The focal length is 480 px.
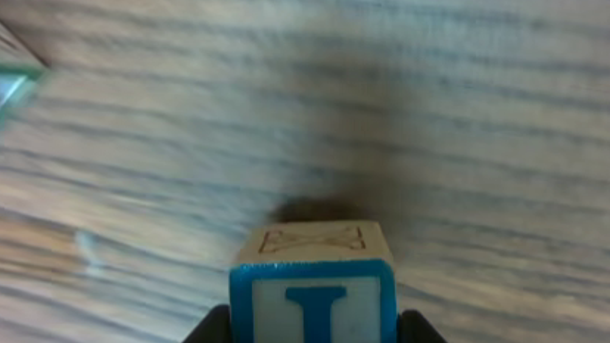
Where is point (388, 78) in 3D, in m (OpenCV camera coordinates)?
(0.021, -0.023, 0.116)

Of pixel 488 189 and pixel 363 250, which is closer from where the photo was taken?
pixel 363 250

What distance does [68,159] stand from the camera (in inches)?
4.99

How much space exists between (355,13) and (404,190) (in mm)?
45

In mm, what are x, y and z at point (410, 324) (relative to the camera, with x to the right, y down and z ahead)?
(19, 27, 84)

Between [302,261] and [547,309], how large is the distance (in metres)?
0.078

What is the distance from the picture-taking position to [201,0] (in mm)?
117

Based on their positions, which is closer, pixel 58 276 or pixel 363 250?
pixel 363 250

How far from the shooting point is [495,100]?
11.5 cm

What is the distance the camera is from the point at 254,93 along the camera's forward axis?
4.72 inches

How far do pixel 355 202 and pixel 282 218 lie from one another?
0.019m

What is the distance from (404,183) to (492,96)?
31mm

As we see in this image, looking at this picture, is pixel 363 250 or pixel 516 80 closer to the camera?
pixel 363 250

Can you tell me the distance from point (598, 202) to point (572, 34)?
43 mm

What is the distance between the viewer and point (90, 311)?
0.133 meters

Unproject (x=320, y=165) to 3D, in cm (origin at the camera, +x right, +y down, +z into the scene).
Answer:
(0.4, -0.2, 12.2)

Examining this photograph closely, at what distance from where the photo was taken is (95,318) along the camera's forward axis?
0.134m

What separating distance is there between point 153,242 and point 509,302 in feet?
0.311

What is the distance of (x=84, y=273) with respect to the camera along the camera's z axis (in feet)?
0.432

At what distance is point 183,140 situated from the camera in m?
0.123

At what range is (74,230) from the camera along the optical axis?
130 millimetres
